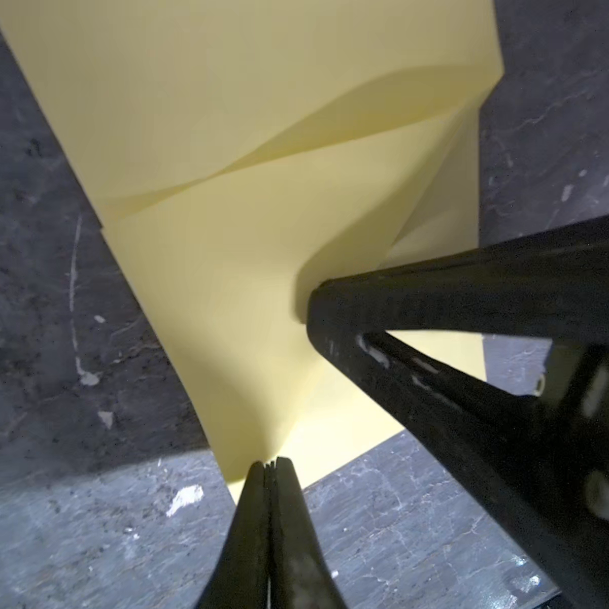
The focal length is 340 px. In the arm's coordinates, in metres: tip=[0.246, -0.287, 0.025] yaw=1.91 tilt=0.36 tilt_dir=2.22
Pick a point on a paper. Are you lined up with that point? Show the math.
Paper: at (259, 130)
Going straight down, the gripper lands at: (252, 449)
Gap right in the picture ~ 0.003 m
Gap up in the picture ~ 0.084 m
Picture right, in the arm's axes = (cos(yaw), sin(yaw)) = (cos(1.91), sin(1.91)) = (-0.333, 0.943)
Picture up, in the arm's axes = (-sin(yaw), cos(yaw)) = (-0.943, -0.333)
Move = gap right * picture right + gap up * picture up = 0.003 * (-0.333, 0.943) + 0.084 * (-0.943, -0.333) = (-0.080, -0.025) m
Target = tip + move = (0.246, -0.287) + (-0.080, -0.025) = (0.166, -0.312) m
Distance to move = sqrt((-0.080)**2 + (-0.025)**2) = 0.084 m
Lined up (within 0.02 m)? 0.084 >= 0.02, so no
